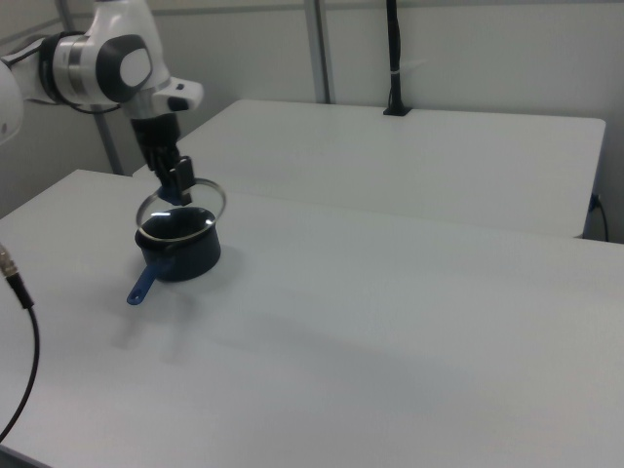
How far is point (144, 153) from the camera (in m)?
1.074
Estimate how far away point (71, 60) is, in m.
0.818
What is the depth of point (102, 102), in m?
0.855
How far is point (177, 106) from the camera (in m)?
0.946
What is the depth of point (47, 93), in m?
0.853
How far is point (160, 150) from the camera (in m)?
1.013
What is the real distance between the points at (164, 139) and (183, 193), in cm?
10.6
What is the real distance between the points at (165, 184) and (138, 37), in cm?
29.8
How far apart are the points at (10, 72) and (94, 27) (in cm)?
22.2
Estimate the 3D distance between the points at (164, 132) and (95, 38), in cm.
19.4
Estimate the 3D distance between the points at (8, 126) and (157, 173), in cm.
42.9
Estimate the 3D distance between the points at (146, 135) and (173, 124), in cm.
4.7
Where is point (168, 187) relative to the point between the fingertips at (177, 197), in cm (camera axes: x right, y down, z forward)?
-2.1, -1.9, 1.1
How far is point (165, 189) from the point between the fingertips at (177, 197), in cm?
3.1
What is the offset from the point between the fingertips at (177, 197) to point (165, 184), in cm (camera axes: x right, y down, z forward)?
-2.4, -2.4, 0.4
